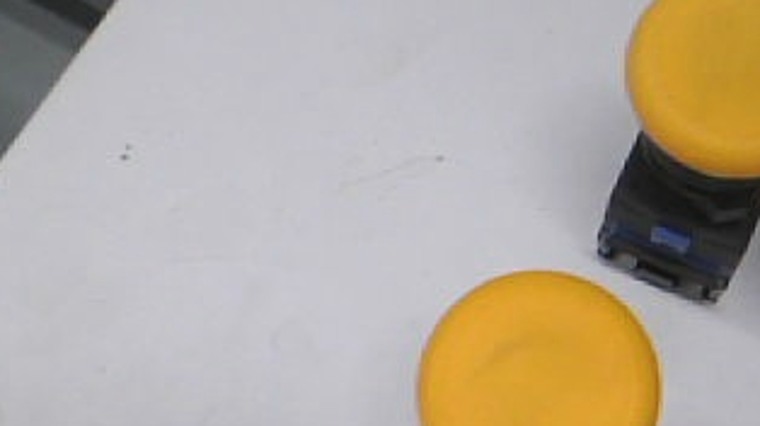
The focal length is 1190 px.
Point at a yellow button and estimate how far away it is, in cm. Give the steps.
Location: (540, 393)
Edges: (419, 393), (659, 393)
Span in the image = 659 − 419 = 240 px
Physical span ≈ 3.7 cm
Distance from the camera = focal length × physical span / span in the image = 1190 × 3.7 / 240 = 18.3 cm
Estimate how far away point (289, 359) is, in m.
0.263
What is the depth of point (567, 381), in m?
0.184
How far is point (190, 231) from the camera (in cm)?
27.3
